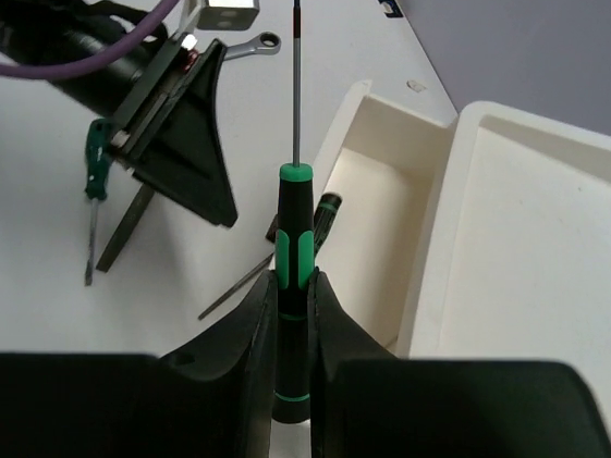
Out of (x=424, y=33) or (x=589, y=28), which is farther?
(x=424, y=33)

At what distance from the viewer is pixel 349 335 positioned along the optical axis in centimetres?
8.9

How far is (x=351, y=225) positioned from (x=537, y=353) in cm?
16.3

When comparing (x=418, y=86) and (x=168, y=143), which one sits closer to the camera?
(x=168, y=143)

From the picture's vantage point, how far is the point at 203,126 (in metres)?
0.288

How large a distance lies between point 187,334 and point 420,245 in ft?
0.918

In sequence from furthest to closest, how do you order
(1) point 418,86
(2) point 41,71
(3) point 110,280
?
(1) point 418,86 → (3) point 110,280 → (2) point 41,71

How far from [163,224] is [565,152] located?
15.81 inches

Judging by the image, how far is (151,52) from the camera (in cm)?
28.4

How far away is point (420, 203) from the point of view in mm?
369

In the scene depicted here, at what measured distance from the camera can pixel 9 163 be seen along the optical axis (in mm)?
482

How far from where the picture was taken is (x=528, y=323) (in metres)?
0.258

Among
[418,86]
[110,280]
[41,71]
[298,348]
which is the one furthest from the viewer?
[418,86]

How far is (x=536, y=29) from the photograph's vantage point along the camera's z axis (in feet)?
1.709

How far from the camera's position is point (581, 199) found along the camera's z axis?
0.313m

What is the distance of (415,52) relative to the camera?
0.713 m

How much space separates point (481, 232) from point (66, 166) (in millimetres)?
454

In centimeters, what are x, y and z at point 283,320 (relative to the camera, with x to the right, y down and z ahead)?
(-0.7, 2.9, 13.5)

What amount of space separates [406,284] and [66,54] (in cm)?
28.1

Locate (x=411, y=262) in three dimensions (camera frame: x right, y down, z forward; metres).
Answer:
(0.085, 0.027, 0.340)

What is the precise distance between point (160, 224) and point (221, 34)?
1.059 ft

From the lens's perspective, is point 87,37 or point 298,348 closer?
point 298,348

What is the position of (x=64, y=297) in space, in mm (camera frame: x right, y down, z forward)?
(-244, 70, 433)
